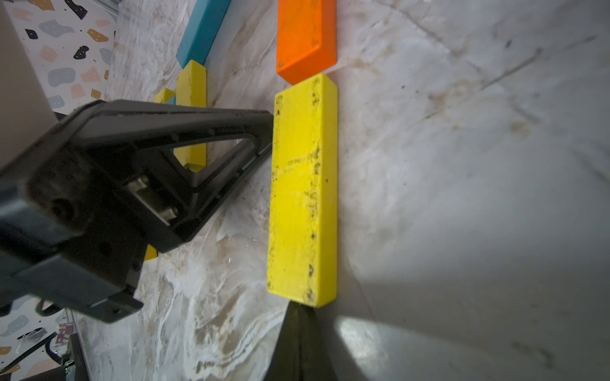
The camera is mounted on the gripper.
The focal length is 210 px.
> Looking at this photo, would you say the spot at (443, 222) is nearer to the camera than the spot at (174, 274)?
yep
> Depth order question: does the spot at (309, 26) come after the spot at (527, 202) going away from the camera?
yep
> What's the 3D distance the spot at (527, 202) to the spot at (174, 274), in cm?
approximately 22.5 cm
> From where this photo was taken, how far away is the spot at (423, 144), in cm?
approximately 7.6 cm
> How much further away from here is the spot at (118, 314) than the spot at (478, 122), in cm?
approximately 2.7 cm
